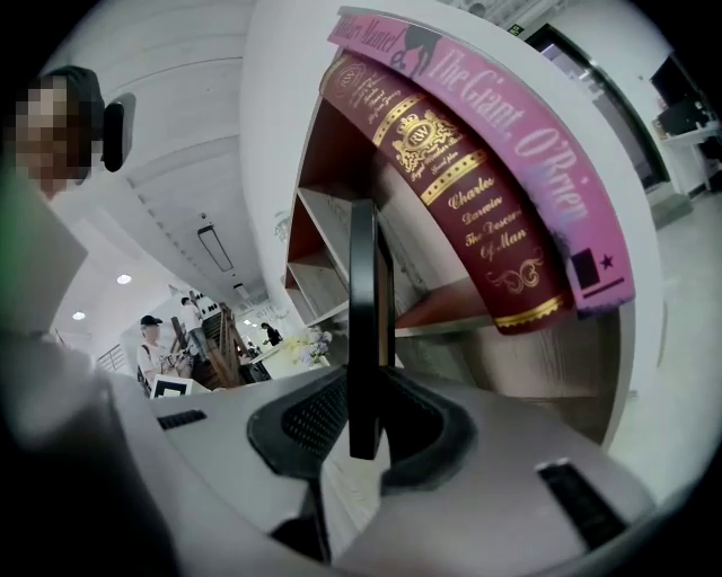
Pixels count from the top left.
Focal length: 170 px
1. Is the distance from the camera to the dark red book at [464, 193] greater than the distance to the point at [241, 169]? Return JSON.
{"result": false}
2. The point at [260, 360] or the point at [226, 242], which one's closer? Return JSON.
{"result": "point at [260, 360]"}
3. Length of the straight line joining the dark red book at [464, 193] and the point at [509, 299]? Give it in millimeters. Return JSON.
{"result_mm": 56}
